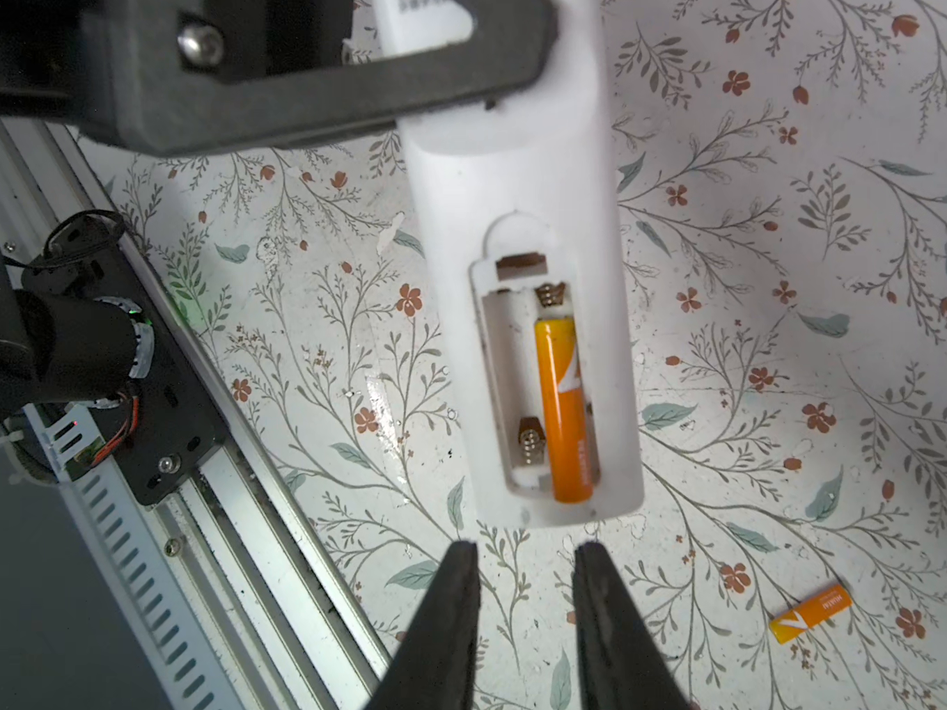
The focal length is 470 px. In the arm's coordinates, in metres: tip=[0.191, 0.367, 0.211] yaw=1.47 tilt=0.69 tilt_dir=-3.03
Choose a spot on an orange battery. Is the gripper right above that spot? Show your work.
Orange battery: pixel (832, 602)
Where the gripper would land: (543, 527)
Gap right in the picture ≈ 0.130 m
Gap up in the picture ≈ -0.066 m
Picture right, in the arm's axes = (cos(yaw), sin(yaw)) = (cos(1.47), sin(1.47)) = (0.101, 0.995)
Picture up, in the arm's axes = (-sin(yaw), cos(yaw)) = (-0.995, 0.101)
Move = gap right × picture right + gap up × picture up = 0.130 × (0.101, 0.995) + (-0.066) × (-0.995, 0.101) = (0.079, 0.123) m
Target = tip + move = (0.191, 0.367) + (0.079, 0.123) = (0.270, 0.490) m
Distance to move = √(0.079² + 0.123²) = 0.146 m
Lined up (within 0.02 m)? 0.146 ≥ 0.02, so no
